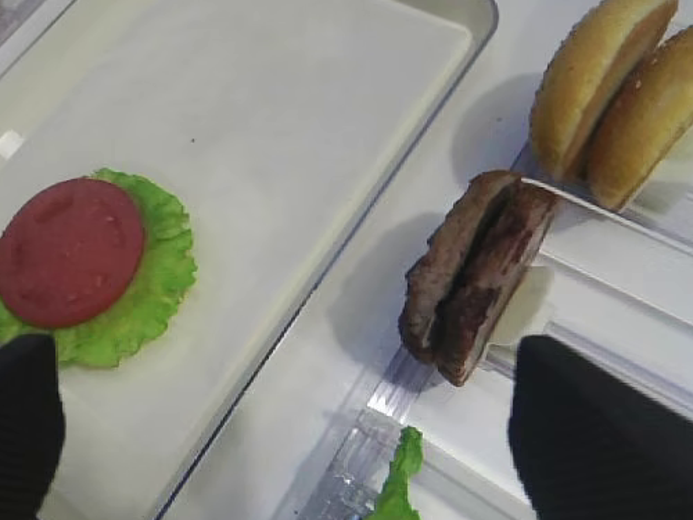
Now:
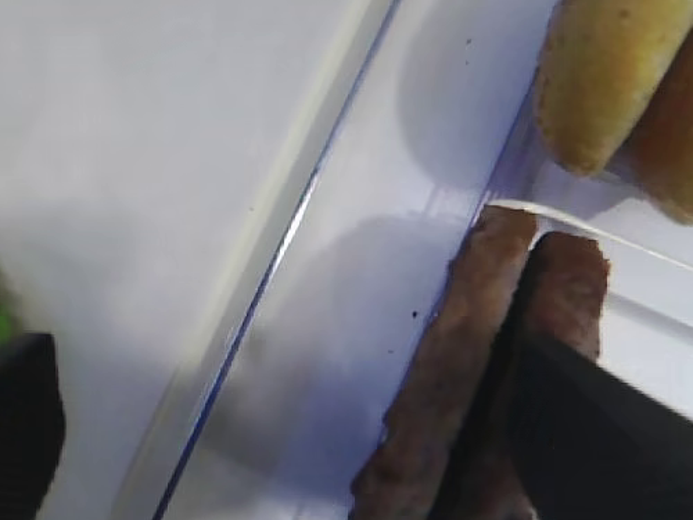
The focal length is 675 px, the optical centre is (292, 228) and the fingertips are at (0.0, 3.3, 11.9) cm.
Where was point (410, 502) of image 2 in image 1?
[438, 277]
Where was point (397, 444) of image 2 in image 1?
[433, 249]
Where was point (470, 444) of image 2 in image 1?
[472, 252]
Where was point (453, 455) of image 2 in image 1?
[462, 256]
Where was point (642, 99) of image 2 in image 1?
[579, 112]
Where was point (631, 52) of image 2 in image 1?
[573, 87]
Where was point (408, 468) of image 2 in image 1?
[438, 259]
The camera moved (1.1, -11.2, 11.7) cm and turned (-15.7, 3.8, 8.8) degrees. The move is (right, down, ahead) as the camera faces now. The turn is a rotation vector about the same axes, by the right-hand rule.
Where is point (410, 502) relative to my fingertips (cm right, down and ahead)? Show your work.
In image 1: (438, 277)
Lens distortion: small
With the camera's turn undone = (438, 277) rotated by (15.7, -3.8, -8.8) degrees = (386, 71)
Disparity in y = 71 - 502 = -431 px
Pixels from centre = 71 - 228 = -157 px
Depth = (focal length × move down - pixels from centre × move ahead) / disparity = (675 × (-11.2) - (-157) × 11.7) / (-431) = (-7560 - (-1836.9)) / (-431) = -5723.1 / (-431) = 13.3 cm
Right of the camera = (x - centre x) × depth / focal length = (410 - 292) × 13.3 / 675 = 2.3 cm
Down from the camera = (y - centre y) × depth / focal length = (502 - 228) × 13.3 / 675 = 5.4 cm
Offset = (right, down, depth) - fingertips = (2.3, 5.4, 13.3) - (0.0, 3.3, 11.9) = (2.3, 2.1, 1.4) cm
Is that point where the fingertips would close? no
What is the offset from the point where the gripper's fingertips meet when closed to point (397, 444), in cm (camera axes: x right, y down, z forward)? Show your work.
In image 1: (433, 249)
Lens distortion: small
With the camera's turn undone = (433, 249) rotated by (15.7, -3.8, -8.8) degrees = (378, 43)
Disparity in y = 43 - 444 = -401 px
Pixels from centre = 43 - 228 = -185 px
Depth = (focal length × move down - pixels from centre × move ahead) / disparity = (675 × (-11.2) - (-185) × 11.7) / (-401) = (-7560 - (-2164.5)) / (-401) = -5395.5 / (-401) = 13.5 cm
Right of the camera = (x - centre x) × depth / focal length = (397 - 292) × 13.5 / 675 = 2.1 cm
Down from the camera = (y - centre y) × depth / focal length = (444 - 228) × 13.5 / 675 = 4.3 cm
Offset = (right, down, depth) - fingertips = (2.1, 4.3, 13.5) - (0.0, 3.3, 11.9) = (2.1, 1.0, 1.6) cm
Is that point where the fingertips would close? maybe
